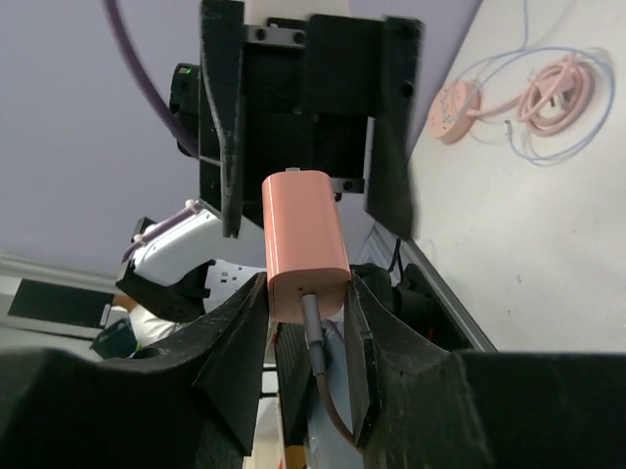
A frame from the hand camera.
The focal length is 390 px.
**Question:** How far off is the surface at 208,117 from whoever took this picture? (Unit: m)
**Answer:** 0.200 m

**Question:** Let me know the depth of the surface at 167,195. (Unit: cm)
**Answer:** 73.1 cm

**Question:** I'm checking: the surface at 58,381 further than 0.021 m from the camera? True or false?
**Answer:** true

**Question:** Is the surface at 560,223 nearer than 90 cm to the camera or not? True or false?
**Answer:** true

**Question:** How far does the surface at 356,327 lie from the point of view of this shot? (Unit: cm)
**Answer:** 9.0 cm

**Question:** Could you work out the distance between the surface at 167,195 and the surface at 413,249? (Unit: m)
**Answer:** 0.469 m

